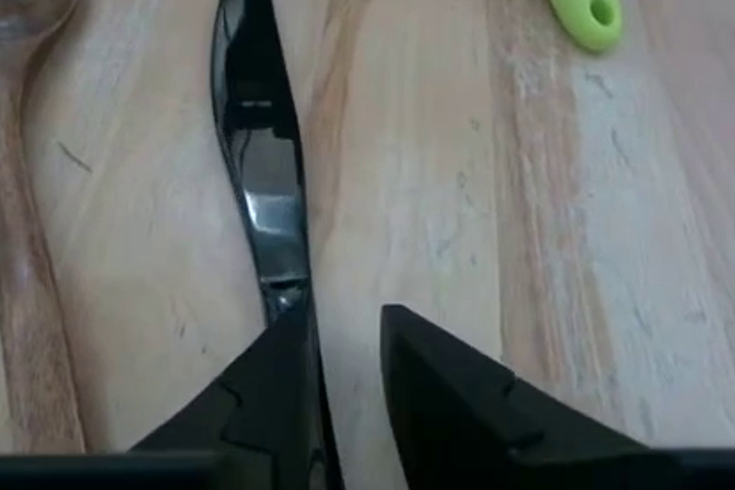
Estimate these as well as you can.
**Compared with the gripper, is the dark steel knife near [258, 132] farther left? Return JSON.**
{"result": true}

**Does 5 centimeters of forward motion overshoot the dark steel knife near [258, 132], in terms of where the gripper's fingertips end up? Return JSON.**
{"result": true}

